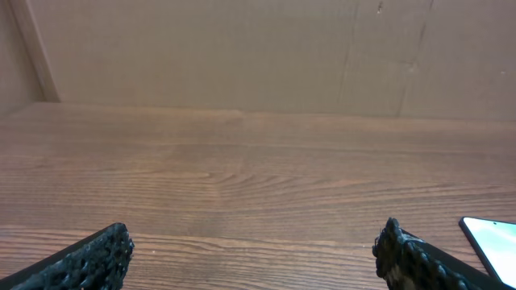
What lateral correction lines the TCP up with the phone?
27.3 centimeters right
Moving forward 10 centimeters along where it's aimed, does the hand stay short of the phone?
Yes
